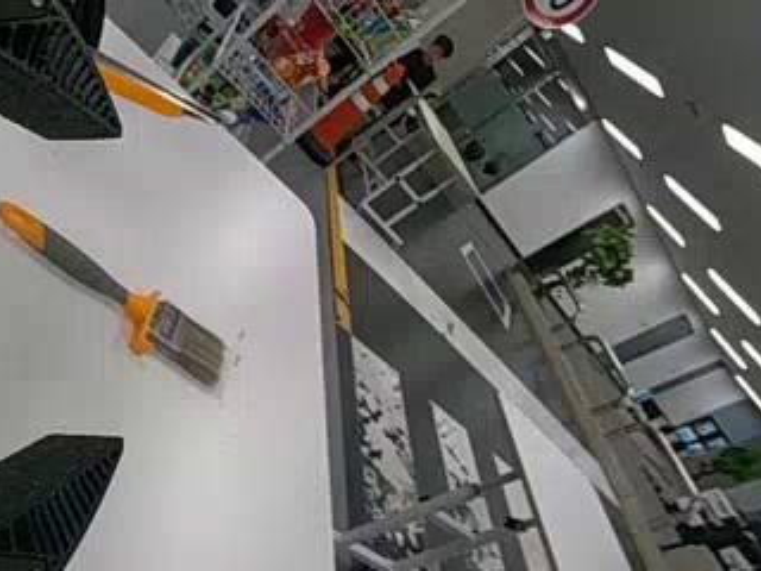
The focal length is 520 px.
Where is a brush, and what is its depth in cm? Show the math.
Pixel: (170, 336)
Endpoints: (1, 218), (219, 375)
Apparent span = sqrt((219 - 1)^2 + (375 - 218)^2) = 269 px
Real span ≈ 21.7 cm
Depth = focal length * real span / apparent span = 520 * 21.7 / 269 = 41.9 cm
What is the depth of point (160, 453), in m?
0.40
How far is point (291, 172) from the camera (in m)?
3.14
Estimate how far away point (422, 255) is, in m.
4.52
